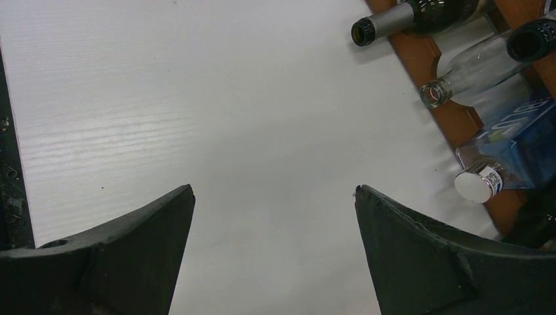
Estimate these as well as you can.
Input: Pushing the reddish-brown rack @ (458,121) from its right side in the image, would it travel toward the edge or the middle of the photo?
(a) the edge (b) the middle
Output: (b) the middle
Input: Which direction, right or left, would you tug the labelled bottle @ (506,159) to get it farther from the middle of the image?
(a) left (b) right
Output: (b) right
